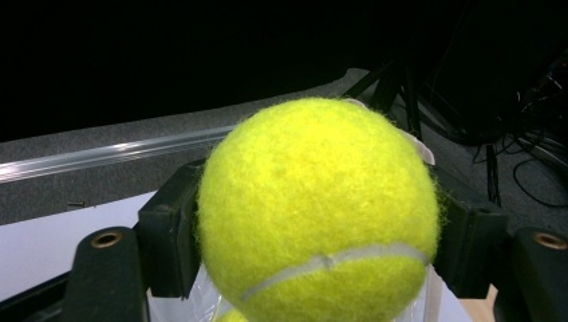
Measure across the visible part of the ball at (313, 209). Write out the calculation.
Real size ≈ 6.0 cm
Opposite edges: (198, 209), (438, 209)
Apparent size = 438 - 198 = 240 px
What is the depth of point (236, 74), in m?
1.175
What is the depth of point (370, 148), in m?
0.066
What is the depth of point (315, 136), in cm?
6.6
